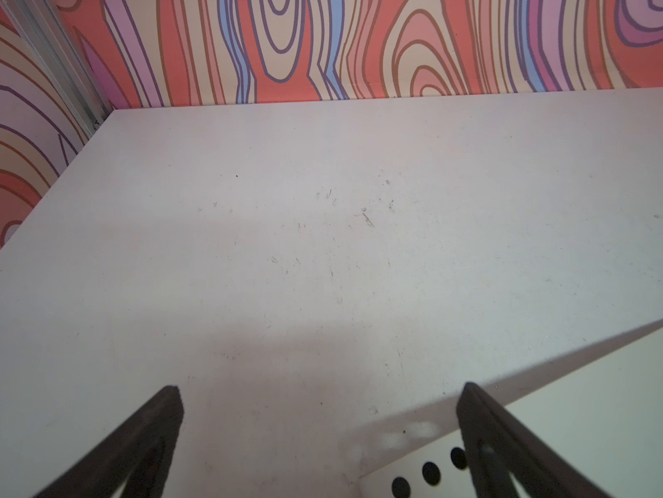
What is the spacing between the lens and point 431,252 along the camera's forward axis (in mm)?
220

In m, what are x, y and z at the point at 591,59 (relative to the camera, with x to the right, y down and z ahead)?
(0.358, -0.245, 0.403)

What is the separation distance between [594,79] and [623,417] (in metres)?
0.47

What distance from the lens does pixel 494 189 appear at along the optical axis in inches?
10.50

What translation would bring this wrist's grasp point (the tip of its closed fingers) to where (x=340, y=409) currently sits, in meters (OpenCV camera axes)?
(0.011, 0.032, 0.059)

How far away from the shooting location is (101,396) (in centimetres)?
15.1

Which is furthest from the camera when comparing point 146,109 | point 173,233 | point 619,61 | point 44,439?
point 619,61

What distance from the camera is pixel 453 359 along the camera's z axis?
0.563ft

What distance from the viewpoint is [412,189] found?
26.5 centimetres

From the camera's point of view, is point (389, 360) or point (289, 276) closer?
point (389, 360)

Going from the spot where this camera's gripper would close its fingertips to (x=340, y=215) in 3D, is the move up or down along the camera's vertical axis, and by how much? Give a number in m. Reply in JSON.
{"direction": "up", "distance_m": 0.077}

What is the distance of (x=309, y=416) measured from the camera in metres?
0.15

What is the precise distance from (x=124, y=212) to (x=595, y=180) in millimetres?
439

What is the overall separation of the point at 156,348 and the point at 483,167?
317 mm

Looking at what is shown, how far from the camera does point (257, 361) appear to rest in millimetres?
166

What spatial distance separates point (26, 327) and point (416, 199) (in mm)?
308

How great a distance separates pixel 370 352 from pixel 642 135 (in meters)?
0.39

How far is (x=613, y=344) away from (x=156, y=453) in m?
0.24

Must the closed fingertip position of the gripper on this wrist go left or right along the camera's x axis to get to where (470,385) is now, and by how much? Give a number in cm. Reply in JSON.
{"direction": "right", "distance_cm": 5.2}

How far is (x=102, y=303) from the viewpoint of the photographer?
18.5cm

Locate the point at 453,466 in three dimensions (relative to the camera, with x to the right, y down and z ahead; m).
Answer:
(0.053, 0.088, 0.124)

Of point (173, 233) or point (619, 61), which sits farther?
point (619, 61)

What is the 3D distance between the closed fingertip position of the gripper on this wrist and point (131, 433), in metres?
0.05

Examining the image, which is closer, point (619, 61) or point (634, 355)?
point (634, 355)

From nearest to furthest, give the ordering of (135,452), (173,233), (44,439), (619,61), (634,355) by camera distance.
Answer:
(135,452)
(44,439)
(634,355)
(173,233)
(619,61)

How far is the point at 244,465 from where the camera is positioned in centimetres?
13.6

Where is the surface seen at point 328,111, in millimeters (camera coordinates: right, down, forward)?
(-5, -165, 354)
